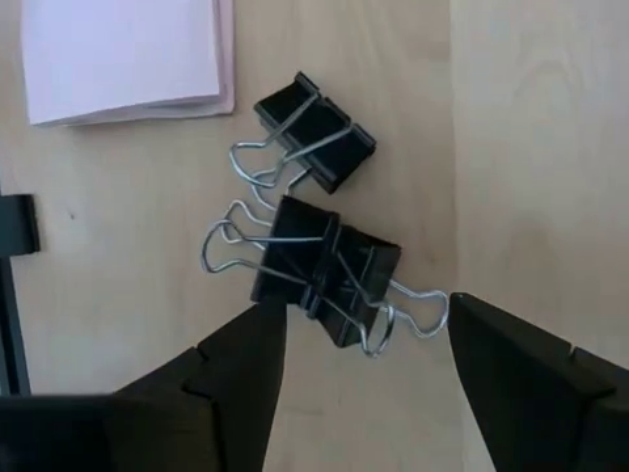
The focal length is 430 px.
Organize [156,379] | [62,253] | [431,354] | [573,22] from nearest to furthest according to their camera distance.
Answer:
[156,379]
[573,22]
[431,354]
[62,253]

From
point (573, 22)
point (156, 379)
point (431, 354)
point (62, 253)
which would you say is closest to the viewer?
point (156, 379)

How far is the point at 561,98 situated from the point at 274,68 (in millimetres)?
83

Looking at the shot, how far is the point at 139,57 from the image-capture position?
5.41 inches

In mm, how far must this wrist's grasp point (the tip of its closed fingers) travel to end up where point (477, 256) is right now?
38

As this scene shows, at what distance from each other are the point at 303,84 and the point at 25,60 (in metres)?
0.104

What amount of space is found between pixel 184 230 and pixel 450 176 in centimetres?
9.2

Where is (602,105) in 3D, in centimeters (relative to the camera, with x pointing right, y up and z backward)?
(7.4, 3.4, -10.6)

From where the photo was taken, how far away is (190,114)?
5.62 inches

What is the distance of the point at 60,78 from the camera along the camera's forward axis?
0.481ft

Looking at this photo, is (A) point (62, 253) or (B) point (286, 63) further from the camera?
(A) point (62, 253)

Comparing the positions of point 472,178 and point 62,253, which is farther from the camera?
point 62,253

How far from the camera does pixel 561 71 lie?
108mm

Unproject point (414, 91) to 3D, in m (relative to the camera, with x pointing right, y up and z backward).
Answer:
(0.029, 0.042, -0.120)

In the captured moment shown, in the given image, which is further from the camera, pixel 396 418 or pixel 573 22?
pixel 396 418

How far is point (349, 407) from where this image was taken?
13.9 centimetres

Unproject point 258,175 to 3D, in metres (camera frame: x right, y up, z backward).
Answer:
(-0.018, 0.020, -0.138)

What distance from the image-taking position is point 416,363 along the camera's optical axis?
0.130m

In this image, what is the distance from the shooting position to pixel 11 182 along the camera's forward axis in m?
0.174

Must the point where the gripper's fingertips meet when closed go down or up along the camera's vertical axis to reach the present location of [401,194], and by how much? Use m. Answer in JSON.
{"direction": "up", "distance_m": 0.031}

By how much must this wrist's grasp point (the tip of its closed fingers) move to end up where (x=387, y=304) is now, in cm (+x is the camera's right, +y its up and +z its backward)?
(0.9, -0.2, -1.8)

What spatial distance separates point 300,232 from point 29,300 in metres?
0.129

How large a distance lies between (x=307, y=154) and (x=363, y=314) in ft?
0.166

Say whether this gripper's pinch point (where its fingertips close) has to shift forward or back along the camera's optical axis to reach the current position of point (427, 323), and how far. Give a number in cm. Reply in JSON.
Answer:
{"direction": "forward", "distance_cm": 1.8}

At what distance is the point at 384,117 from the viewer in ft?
0.406

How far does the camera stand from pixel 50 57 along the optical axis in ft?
0.483

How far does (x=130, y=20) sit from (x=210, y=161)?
0.052 metres
